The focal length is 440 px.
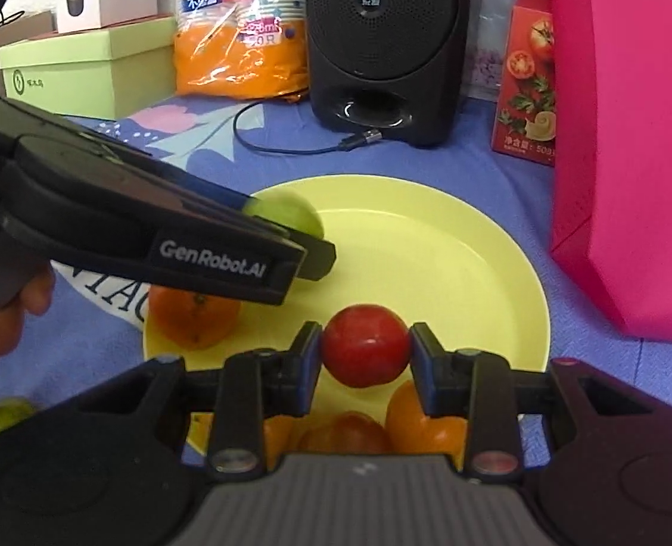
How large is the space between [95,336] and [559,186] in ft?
0.857

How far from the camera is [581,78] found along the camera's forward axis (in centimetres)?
17.4

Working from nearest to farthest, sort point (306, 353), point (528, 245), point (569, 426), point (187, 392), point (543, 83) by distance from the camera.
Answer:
point (569, 426) < point (187, 392) < point (306, 353) < point (528, 245) < point (543, 83)

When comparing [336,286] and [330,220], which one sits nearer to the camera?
[336,286]

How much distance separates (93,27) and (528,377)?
0.530m

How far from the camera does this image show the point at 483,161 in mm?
293

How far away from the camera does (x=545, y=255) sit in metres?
0.229

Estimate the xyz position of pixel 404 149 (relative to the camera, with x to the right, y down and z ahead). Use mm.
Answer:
(51, -92, 321)

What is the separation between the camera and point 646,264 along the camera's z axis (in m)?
0.161

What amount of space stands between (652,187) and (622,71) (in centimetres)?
5.5

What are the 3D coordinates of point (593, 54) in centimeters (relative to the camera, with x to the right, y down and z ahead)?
(11.5, -9.6, 15.6)

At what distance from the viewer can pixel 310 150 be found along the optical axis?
1.074ft

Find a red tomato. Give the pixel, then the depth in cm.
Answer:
[366, 345], 12.5 cm

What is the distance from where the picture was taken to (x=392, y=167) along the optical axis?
30.1 centimetres

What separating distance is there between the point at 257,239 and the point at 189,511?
0.083 meters

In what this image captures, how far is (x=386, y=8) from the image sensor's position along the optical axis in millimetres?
266

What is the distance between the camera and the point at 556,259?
0.221m

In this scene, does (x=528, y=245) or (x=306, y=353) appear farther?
(x=528, y=245)
